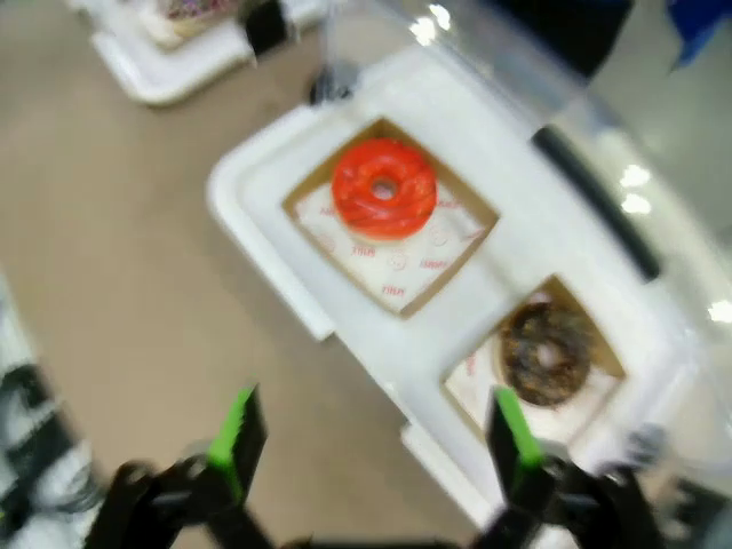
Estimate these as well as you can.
Which one's nearer, the surface at column 254, row 195 or the surface at column 610, row 160?

The surface at column 610, row 160.

Please tell me the depth of the surface at column 316, row 279 as seen from the camera. Report lengths in cm.

34.5cm.

81cm: is the surface at column 383, row 375 farther than that from the camera?

No.

If I'm looking through this camera, how far away is the surface at column 89, row 384 in cm?

32.3cm.

How far are the surface at column 89, row 384 and the surface at column 610, row 160 from each other in cm?

44.3cm.

What depth does the camera see the surface at column 569, row 364 at in cm?

31.9cm.

What is the depth value of the surface at column 347, row 335 in cm?

32.3cm.

